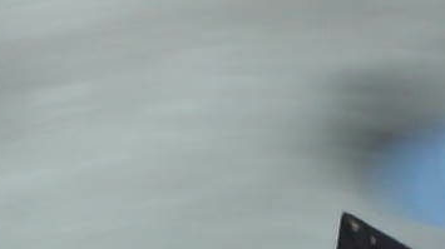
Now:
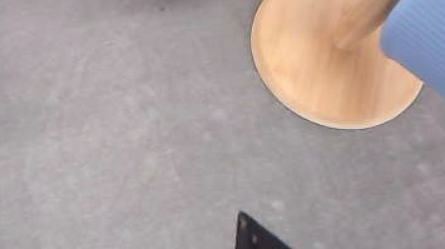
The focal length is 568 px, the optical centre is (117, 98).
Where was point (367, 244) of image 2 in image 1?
out of view
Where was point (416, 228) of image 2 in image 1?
out of view
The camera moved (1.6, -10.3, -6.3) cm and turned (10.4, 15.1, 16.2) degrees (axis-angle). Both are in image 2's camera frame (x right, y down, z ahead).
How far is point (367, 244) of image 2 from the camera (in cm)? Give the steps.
Match in image 1: out of view, so can't triangulate
Depth by eye ≈ 49.3 cm
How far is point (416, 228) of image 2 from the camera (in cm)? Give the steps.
Match in image 1: out of view, so can't triangulate
Depth by eye ≈ 50.3 cm
